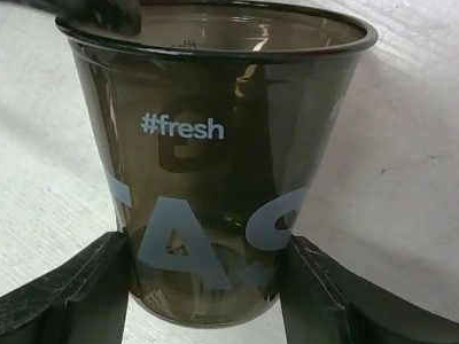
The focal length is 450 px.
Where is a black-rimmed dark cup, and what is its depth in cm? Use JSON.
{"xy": [215, 104], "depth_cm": 9.1}
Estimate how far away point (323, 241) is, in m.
0.184
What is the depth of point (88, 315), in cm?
9.4
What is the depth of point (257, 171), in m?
0.103
